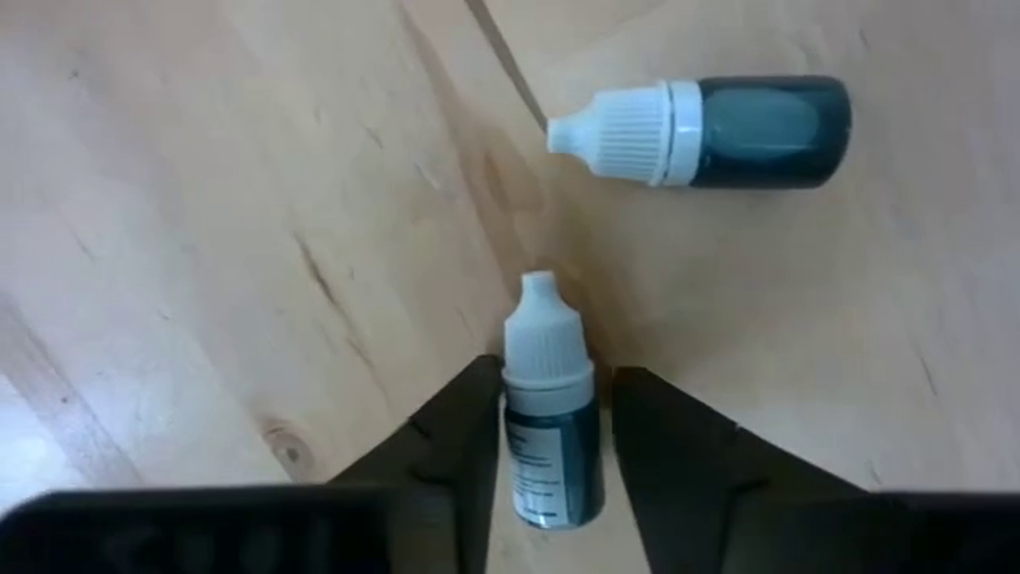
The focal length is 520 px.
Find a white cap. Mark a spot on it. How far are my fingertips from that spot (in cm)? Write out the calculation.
Where the fingertips would meet: pixel (562, 382), depth ≈ 11.0 cm
White cap: pixel (631, 134), depth ≈ 8.5 cm
Forward = object depth − fingertip depth = 8.5 − 11.0 = -2.5 cm
Right of the fingertips ≈ 0.9 cm
Down from the fingertips ≈ -4.5 cm
Total distance = √(forward² + right² + down²) = √((-2.5)² + 0.9² + (-4.5)²) = 5.2 cm
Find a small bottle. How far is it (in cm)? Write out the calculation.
Position in the image: (717, 133)
Opposite edges: (549, 132), (850, 132)
Size in the image = 850 − 549 = 301 px
True size ≈ 4.8 cm
Depth = focal length × true size ÷ size in the image = 520 × 4.8 ÷ 301 = 8.3 cm
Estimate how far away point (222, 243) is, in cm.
10.6
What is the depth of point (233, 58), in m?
0.10
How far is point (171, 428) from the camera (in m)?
0.12
